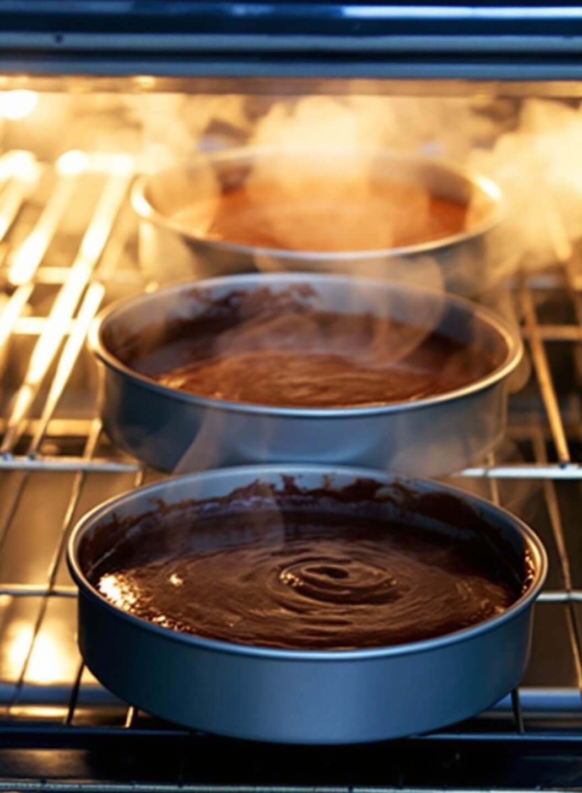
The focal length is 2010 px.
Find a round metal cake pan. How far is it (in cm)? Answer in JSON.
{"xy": [306, 675], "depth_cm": 91.2}
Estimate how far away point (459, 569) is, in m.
1.07
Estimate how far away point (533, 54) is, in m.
0.91
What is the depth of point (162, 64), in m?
0.91
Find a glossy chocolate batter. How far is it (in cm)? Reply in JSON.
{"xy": [306, 571], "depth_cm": 105.8}
